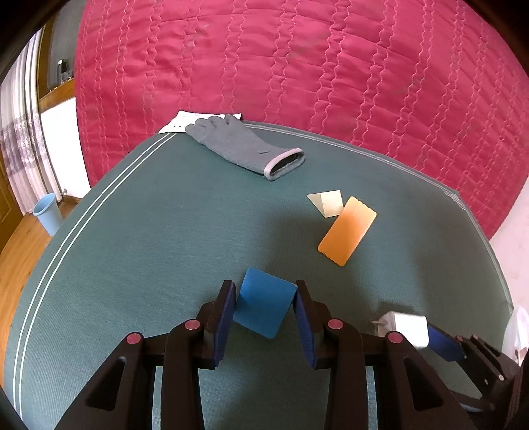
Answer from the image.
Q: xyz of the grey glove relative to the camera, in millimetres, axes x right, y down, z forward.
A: -57, -141, 274
